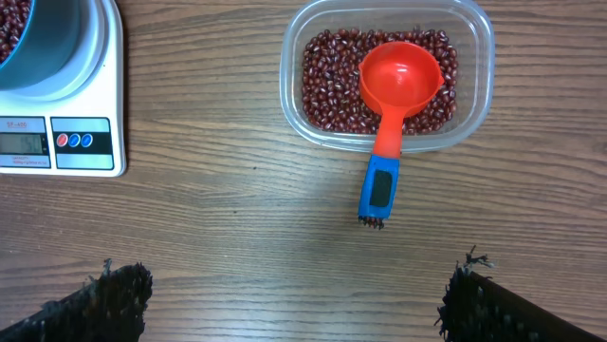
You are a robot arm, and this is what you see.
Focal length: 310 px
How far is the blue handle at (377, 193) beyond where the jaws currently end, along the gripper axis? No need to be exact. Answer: 12 cm
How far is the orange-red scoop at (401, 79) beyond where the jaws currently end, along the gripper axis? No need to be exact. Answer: 21 cm
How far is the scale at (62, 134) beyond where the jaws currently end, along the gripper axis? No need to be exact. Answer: 23 cm
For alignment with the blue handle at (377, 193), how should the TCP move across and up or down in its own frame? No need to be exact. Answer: 5 cm right / 4 cm down
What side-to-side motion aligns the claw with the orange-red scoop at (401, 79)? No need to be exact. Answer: 9 cm right
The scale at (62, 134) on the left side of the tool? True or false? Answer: True
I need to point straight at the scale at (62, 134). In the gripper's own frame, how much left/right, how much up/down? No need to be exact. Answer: 25 cm left / 3 cm down
